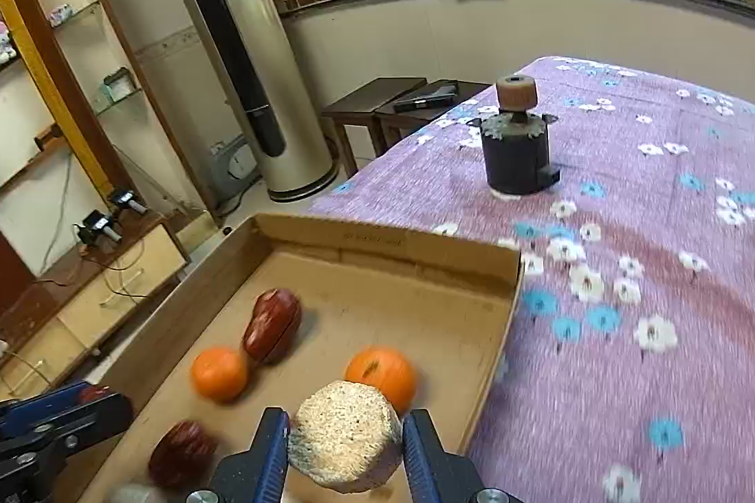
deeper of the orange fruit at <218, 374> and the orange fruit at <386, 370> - The orange fruit at <218, 374>.
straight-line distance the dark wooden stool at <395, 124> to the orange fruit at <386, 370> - 128 centimeters.
